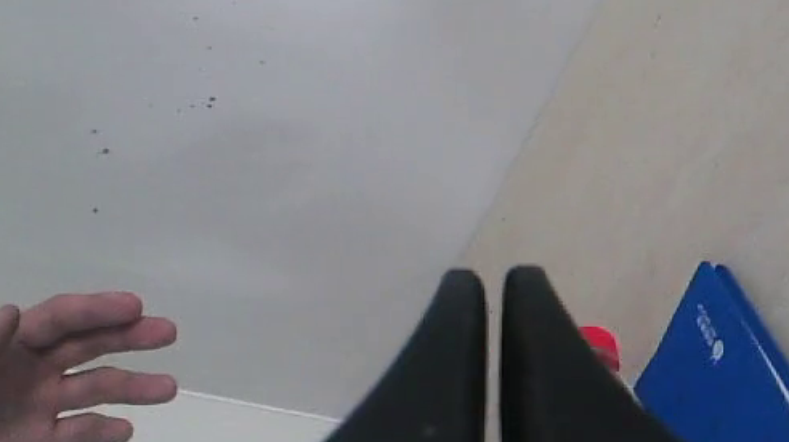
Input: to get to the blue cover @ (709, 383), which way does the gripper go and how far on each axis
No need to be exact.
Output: Looks like 110 millimeters to the right, 189 millimeters down and 217 millimeters forward.
